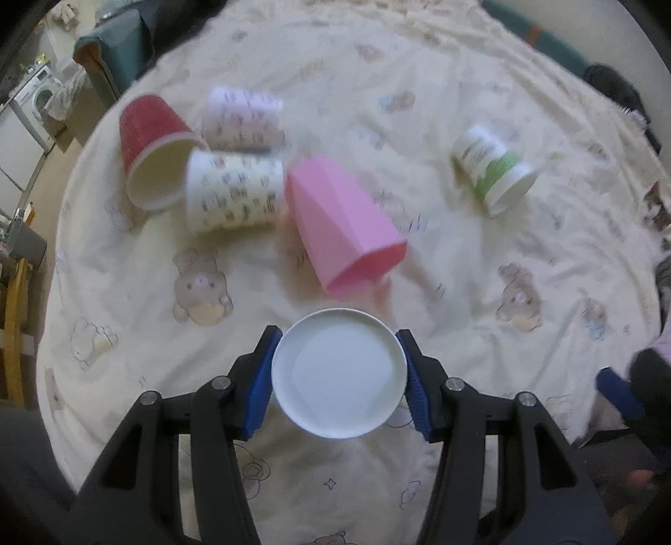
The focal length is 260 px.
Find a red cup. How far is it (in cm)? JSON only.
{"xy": [157, 141], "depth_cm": 14.9}
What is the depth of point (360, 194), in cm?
17.5
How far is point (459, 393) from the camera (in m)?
0.069
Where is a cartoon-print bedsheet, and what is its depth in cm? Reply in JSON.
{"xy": [534, 297], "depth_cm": 20.1}
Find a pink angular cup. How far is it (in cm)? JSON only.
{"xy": [352, 243], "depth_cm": 14.8}
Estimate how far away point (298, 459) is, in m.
0.141
